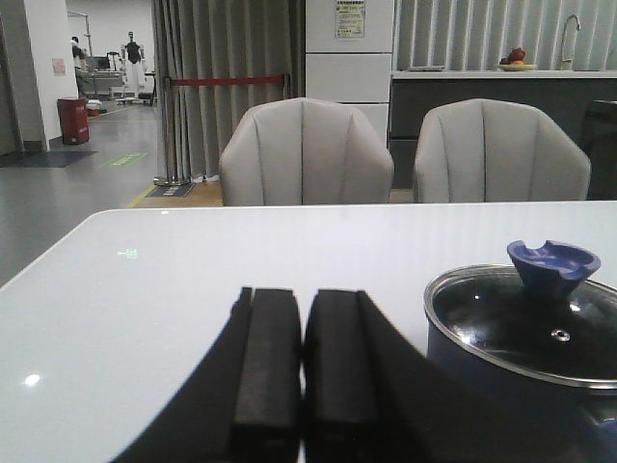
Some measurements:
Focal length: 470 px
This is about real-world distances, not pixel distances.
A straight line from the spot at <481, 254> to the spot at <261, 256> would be 32.1cm long.
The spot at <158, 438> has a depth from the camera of 6.7cm.
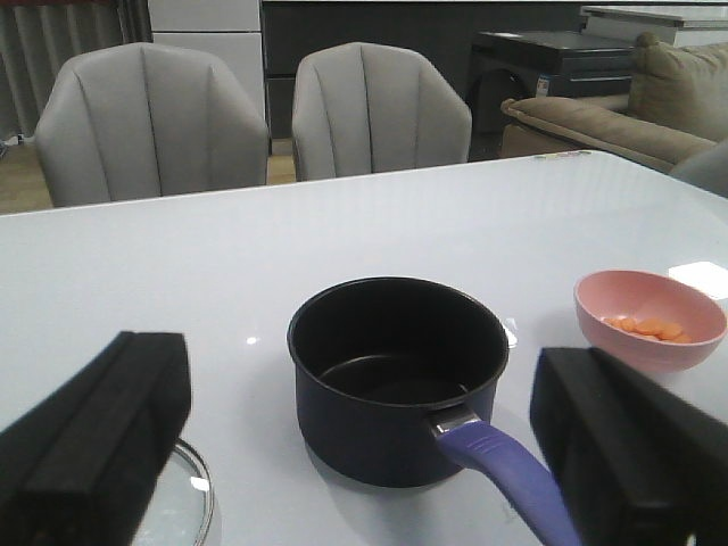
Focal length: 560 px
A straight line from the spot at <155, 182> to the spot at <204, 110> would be 20.5cm long.
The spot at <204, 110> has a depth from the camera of 129.0cm.
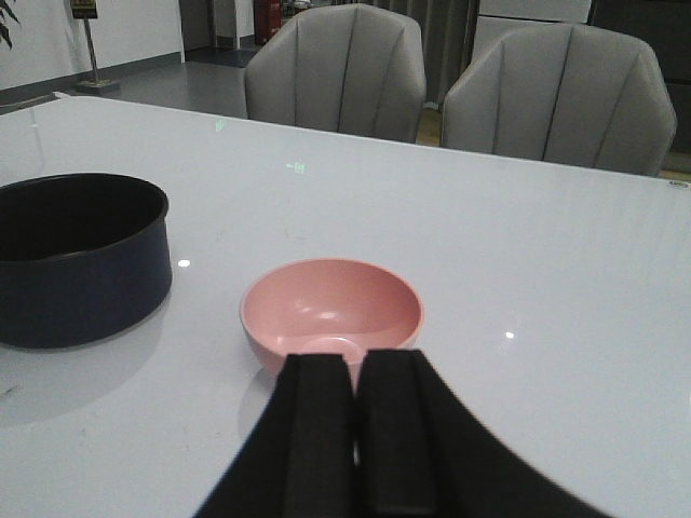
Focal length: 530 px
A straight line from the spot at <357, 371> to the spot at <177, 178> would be 49.2cm long.
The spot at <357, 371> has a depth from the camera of 36.3cm.
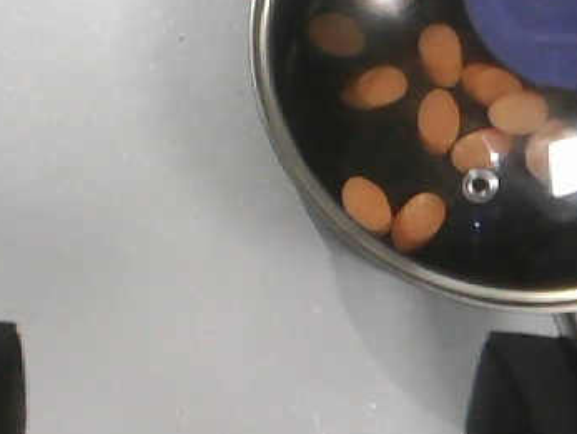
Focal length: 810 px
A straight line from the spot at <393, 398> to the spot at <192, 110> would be 14.7cm long.
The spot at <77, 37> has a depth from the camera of 35.3cm.
